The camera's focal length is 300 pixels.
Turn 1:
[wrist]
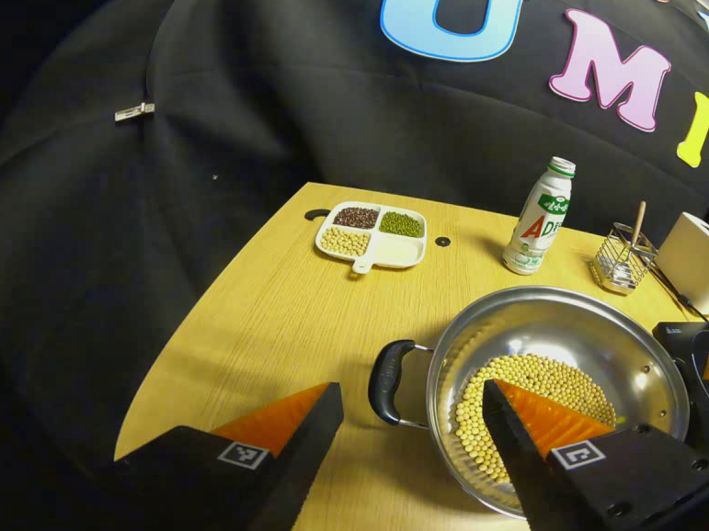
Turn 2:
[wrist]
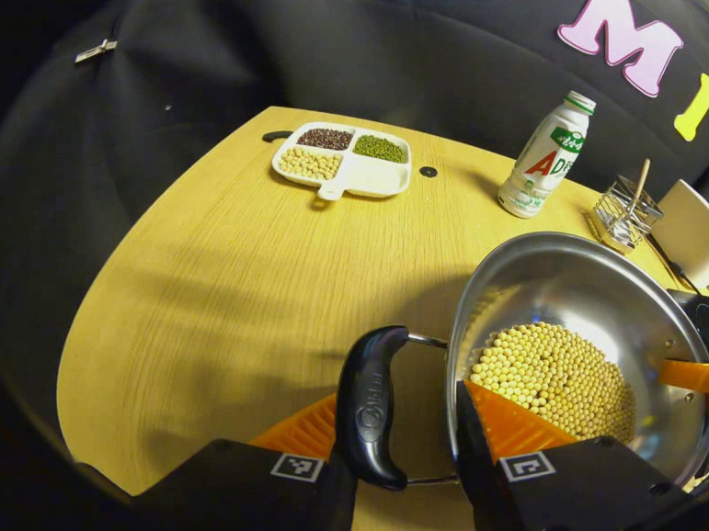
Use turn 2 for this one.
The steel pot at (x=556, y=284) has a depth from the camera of 0.199m.
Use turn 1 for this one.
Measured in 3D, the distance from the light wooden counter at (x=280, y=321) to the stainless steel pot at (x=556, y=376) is 0.308m.
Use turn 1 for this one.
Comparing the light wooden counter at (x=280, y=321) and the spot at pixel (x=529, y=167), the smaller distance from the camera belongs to the light wooden counter at (x=280, y=321).
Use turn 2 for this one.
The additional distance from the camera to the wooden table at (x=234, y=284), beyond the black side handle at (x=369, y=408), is 0.118m.
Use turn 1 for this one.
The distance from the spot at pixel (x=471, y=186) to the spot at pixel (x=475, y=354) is 0.488m.
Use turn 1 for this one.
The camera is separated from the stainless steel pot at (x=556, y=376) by 0.243m.
